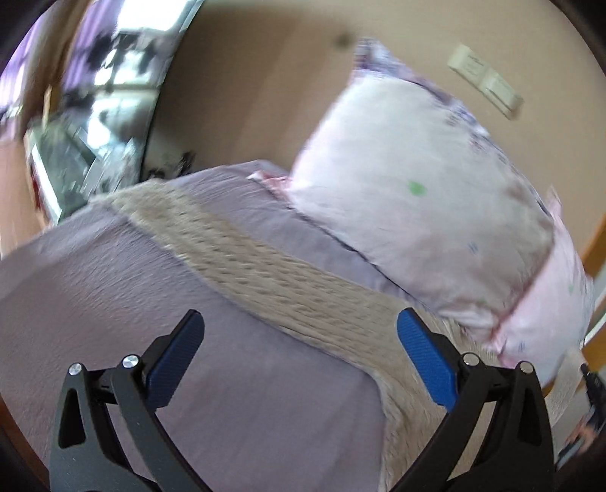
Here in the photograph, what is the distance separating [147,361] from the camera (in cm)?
6.4

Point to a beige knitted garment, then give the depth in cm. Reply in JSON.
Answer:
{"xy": [272, 272], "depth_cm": 25.0}

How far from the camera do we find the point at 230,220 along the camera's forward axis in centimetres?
27.8

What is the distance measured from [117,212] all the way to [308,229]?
0.262 metres

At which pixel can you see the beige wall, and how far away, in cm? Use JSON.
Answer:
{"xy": [257, 83], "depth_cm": 44.2}

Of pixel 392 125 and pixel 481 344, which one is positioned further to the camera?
pixel 481 344

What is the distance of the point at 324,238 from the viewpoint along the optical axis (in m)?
0.349

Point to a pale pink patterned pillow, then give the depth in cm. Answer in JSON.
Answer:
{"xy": [427, 196], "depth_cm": 29.0}

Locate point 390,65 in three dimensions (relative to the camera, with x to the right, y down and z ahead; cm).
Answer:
(16.7, -34.8, 31.1)

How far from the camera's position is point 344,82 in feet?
1.282

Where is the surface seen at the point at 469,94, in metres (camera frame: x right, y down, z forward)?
(0.347, -0.324, 0.305)

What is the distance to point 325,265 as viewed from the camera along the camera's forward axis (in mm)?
307

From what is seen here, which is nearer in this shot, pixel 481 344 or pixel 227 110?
pixel 481 344

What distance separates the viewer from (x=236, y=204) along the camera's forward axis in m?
0.308

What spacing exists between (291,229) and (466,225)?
0.863ft

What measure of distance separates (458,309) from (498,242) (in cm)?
14.1

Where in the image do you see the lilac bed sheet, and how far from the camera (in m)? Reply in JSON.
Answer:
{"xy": [133, 302], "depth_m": 0.146}

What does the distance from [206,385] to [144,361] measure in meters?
0.089

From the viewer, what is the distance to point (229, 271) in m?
0.220

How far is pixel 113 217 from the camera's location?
18.8 cm

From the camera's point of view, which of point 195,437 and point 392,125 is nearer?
point 195,437
